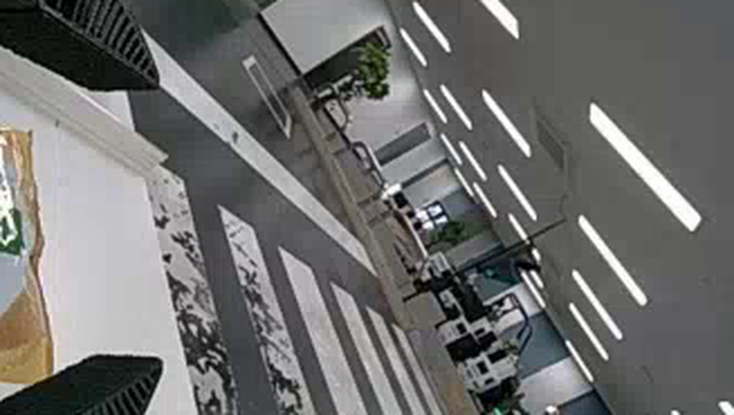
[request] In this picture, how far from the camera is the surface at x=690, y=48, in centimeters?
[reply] around 276.9cm
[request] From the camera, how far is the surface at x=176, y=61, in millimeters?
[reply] around 3598mm
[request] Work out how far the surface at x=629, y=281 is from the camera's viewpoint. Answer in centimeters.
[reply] around 578.5cm
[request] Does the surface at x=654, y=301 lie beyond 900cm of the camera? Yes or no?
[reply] no
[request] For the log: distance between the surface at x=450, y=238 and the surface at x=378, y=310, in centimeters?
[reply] around 696.0cm
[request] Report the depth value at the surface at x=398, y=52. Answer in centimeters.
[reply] around 1082.3cm
